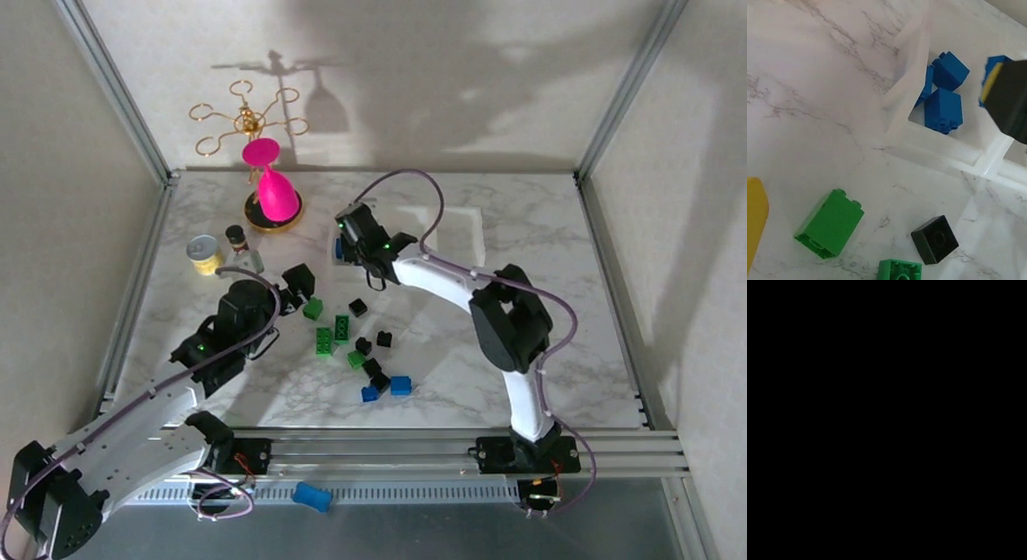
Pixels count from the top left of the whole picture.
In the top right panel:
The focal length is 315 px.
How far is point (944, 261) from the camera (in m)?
0.30
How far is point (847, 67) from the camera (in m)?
0.34
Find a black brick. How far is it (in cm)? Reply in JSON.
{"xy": [935, 237], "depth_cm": 28.9}
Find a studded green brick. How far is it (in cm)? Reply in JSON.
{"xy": [899, 278], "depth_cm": 25.8}
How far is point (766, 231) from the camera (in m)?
0.23
